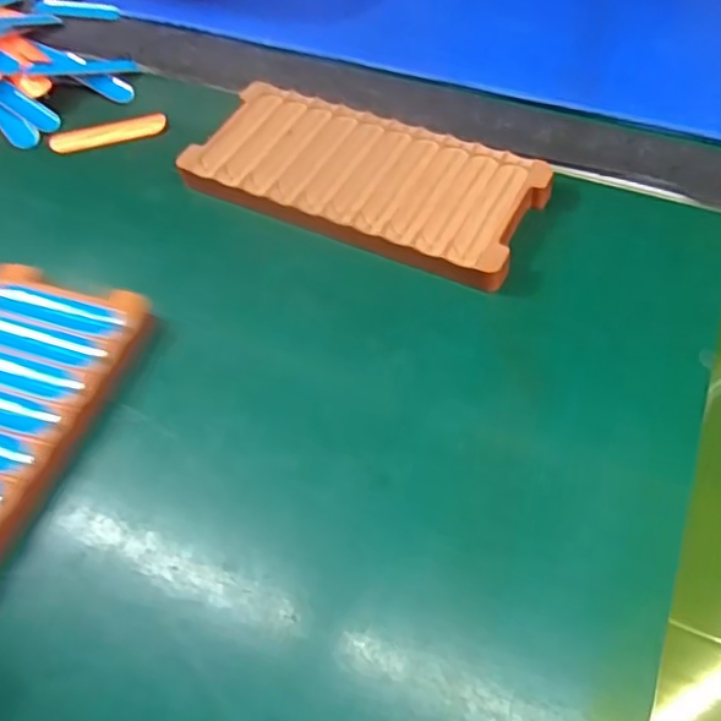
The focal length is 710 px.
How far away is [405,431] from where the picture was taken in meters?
0.28

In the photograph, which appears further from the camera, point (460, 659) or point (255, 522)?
point (255, 522)

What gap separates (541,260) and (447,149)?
3.01 inches

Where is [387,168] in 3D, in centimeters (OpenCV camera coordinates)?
(1.4, -9.6, 34.3)

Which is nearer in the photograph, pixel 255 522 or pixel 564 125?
pixel 255 522

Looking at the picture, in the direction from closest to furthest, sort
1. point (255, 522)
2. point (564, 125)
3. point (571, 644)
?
point (571, 644) < point (255, 522) < point (564, 125)

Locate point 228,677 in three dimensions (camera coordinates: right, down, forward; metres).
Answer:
(-0.041, 0.101, 0.241)

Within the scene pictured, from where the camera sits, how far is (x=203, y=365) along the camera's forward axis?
1.027 ft

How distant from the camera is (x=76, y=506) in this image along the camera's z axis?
283 millimetres

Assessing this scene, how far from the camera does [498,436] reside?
0.27 metres

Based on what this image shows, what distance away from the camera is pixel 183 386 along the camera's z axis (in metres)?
0.31

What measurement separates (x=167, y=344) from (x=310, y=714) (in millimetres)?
165

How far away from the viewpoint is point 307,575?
25.6 centimetres

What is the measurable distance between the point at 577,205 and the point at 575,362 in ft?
0.30

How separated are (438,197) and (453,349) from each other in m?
0.08

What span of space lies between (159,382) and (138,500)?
0.175ft

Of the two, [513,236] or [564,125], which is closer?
[513,236]

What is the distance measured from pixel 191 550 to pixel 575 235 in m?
0.21

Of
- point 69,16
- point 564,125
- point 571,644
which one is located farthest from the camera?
point 69,16

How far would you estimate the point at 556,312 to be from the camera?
0.970 ft

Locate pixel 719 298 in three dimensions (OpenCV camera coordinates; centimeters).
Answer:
(14.6, -2.6, 27.3)

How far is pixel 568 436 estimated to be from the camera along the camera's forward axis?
266mm

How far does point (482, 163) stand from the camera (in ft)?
1.10
